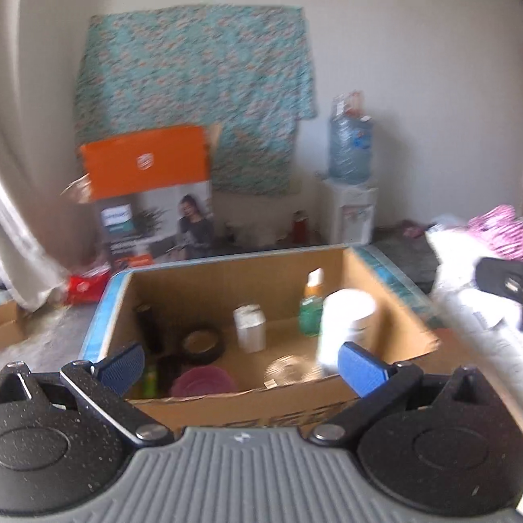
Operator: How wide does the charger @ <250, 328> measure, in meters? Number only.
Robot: 0.040
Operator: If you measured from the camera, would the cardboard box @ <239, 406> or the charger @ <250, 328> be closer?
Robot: cardboard box
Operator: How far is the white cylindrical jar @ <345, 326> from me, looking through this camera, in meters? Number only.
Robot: 0.294
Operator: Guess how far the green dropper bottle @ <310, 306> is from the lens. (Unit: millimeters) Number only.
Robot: 404
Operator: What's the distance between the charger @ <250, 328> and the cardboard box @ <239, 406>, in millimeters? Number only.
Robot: 171
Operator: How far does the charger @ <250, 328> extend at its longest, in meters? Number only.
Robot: 0.067
